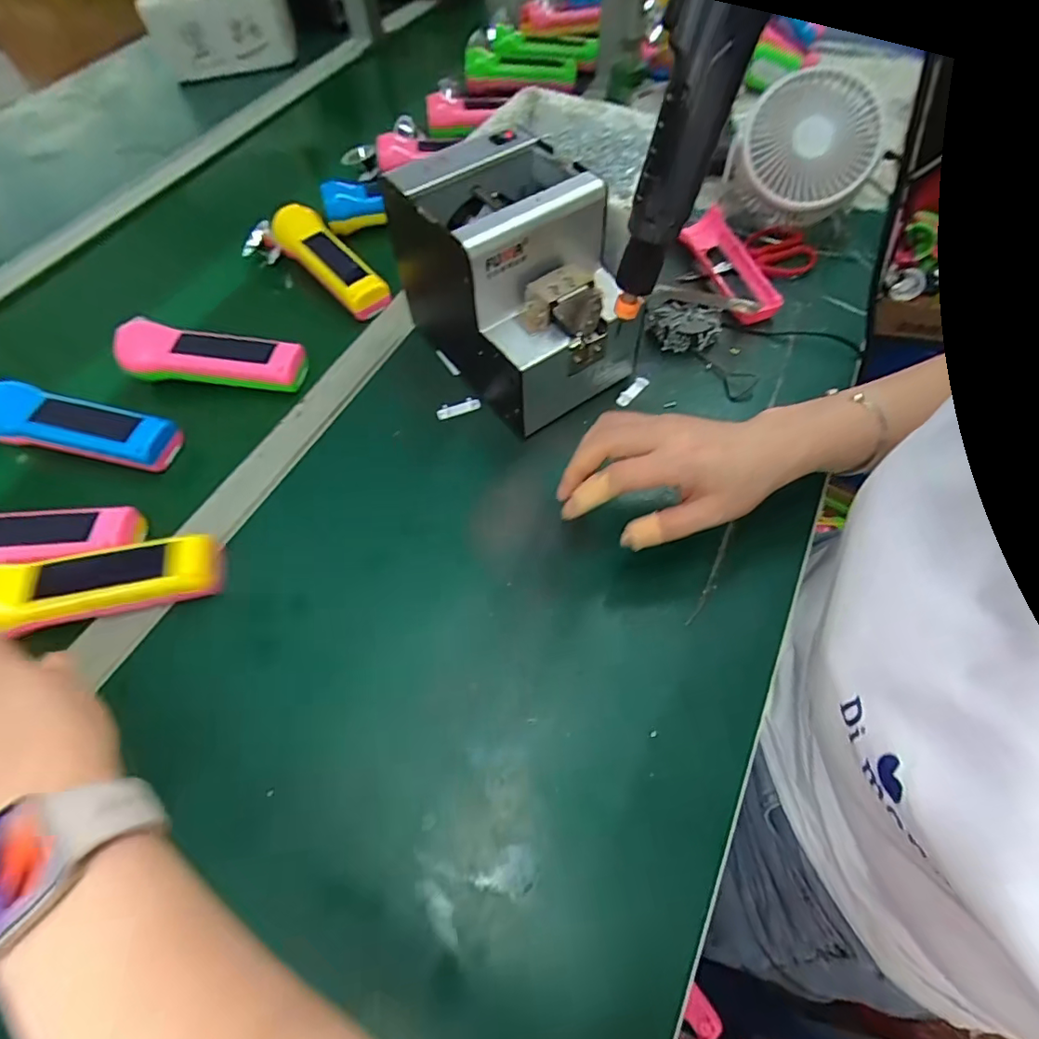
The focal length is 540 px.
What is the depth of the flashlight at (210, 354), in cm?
50.1
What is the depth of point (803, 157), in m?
0.49
